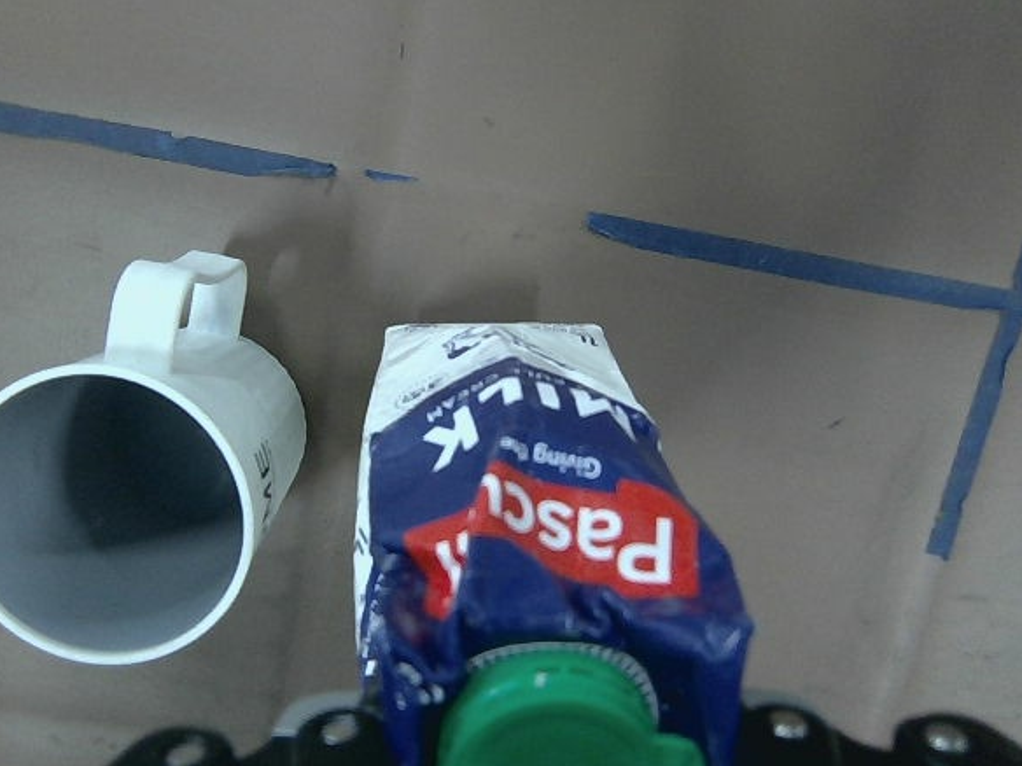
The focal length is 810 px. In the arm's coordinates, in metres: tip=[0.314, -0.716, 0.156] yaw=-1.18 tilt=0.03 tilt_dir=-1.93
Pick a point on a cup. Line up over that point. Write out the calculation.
Cup: at (119, 481)
Going straight down, the gripper lands at: (493, 456)
Error right in the image ≈ -0.138 m
Error up in the image ≈ -0.002 m
Image right, in the arm's axes = (cos(yaw), sin(yaw)) = (cos(-1.18), sin(-1.18)) = (0.381, -0.925)
Image up, in the arm's axes = (-sin(yaw), cos(yaw)) = (0.925, 0.381)
Move = error right × image right + error up × image up = -0.138 × (0.381, -0.925) + (-0.002) × (0.925, 0.381) = (-0.054, 0.127) m
Goal = tip + move = (0.314, -0.716) + (-0.054, 0.127) = (0.260, -0.589) m
Distance to move = √((-0.054)² + 0.127²) = 0.138 m
Lined up already (within 0.02 m)? 0.138 ≥ 0.02, so no
